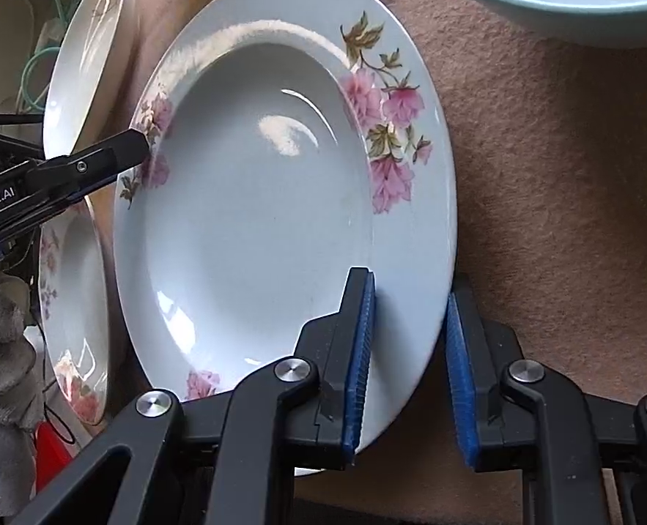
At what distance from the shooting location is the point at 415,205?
0.111m

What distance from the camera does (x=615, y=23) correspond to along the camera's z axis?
2.27 inches

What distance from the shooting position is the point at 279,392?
0.077m

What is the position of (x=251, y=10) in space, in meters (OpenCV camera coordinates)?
(-0.032, -0.097, 0.157)

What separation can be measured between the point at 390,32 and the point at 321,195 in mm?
60

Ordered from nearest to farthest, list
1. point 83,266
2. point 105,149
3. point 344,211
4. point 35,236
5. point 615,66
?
point 615,66, point 344,211, point 105,149, point 83,266, point 35,236

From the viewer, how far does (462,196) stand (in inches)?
5.24

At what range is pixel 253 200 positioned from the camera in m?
0.178

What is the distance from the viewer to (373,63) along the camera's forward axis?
0.397 feet

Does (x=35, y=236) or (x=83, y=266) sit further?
(x=35, y=236)

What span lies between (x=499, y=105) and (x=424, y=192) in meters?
0.044

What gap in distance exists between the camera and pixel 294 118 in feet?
0.531

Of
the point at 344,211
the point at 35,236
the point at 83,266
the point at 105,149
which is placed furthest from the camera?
the point at 35,236

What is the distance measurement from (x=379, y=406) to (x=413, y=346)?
20mm

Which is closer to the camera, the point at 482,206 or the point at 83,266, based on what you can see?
the point at 482,206

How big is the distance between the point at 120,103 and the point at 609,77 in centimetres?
31.3

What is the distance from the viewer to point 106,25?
0.325m

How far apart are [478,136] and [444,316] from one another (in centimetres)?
5.9

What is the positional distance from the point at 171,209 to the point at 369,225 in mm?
118

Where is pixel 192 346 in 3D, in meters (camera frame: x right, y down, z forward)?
(-0.058, 0.038, 0.192)

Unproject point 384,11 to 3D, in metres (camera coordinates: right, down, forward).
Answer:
(0.016, -0.073, 0.117)

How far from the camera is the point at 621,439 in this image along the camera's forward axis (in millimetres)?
60
